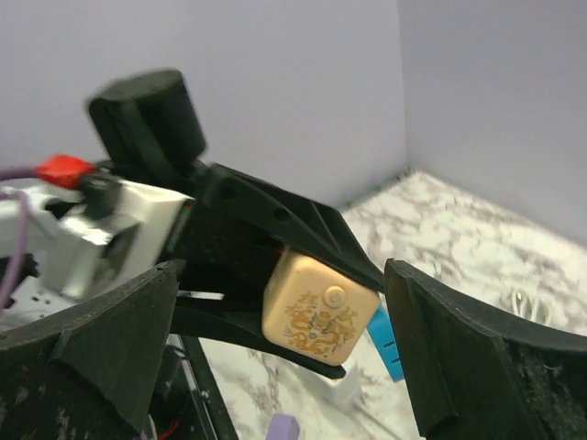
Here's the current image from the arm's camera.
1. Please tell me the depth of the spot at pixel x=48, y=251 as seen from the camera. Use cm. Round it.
approx. 17 centimeters
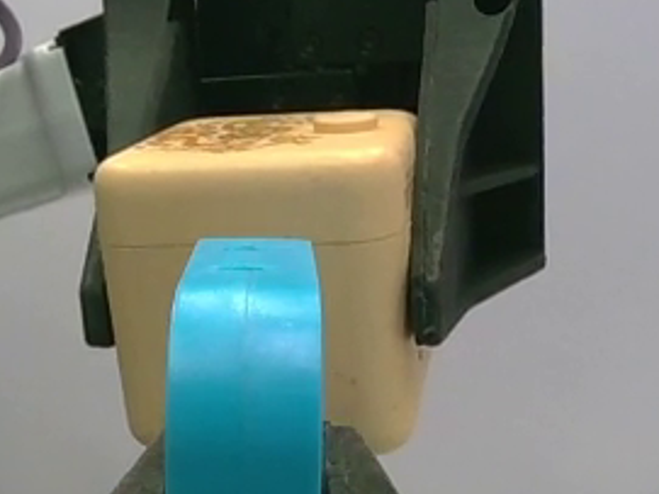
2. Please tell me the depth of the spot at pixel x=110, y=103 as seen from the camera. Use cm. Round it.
approx. 21 centimeters
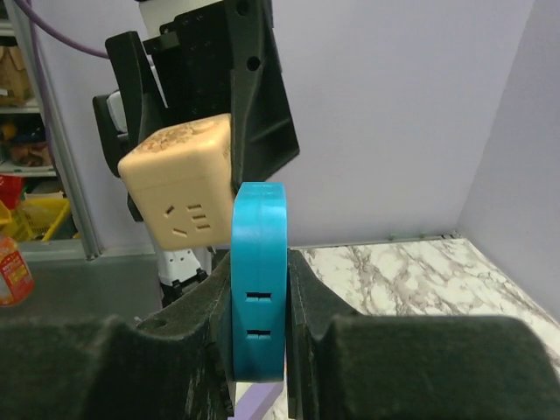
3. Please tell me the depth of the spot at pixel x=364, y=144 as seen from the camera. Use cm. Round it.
approx. 86 centimeters
